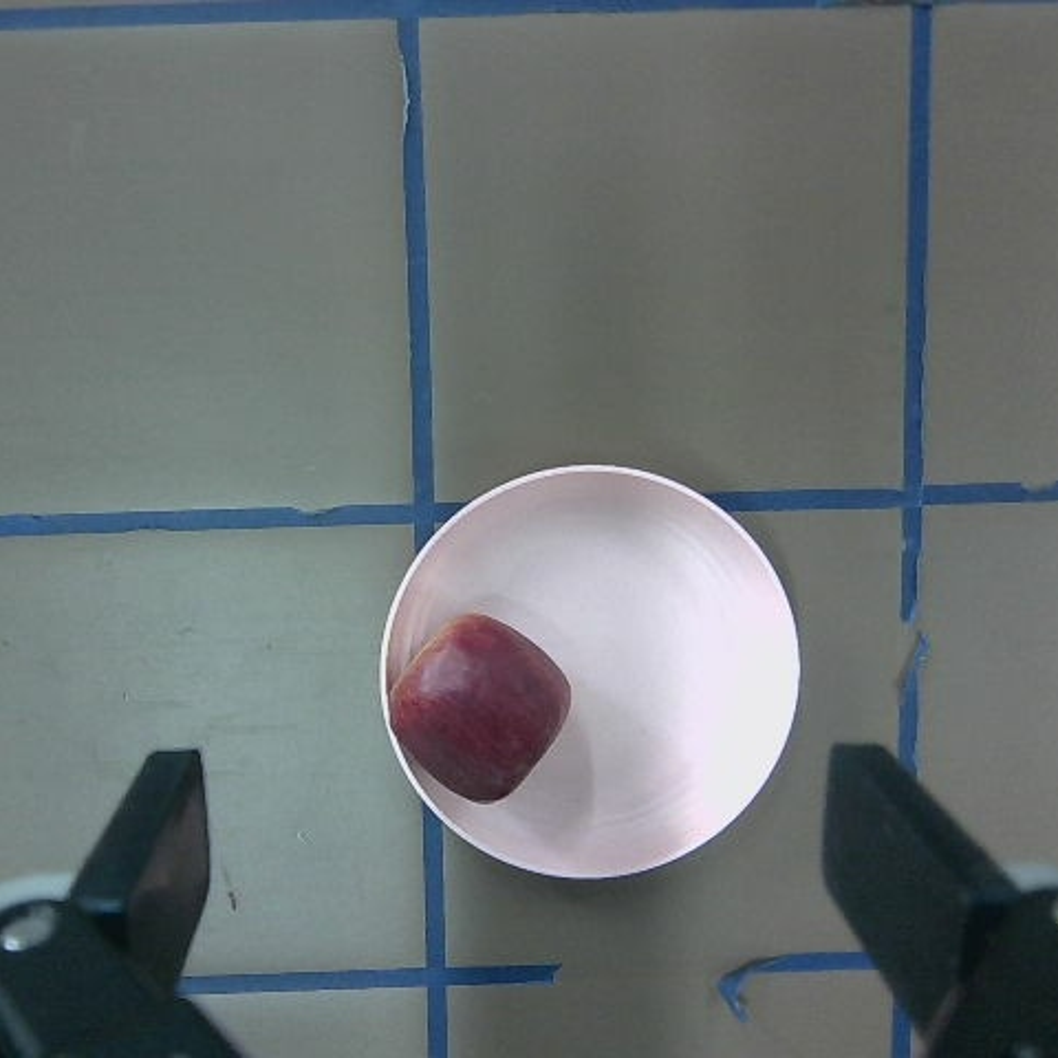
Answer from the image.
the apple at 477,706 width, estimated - 0.07 m
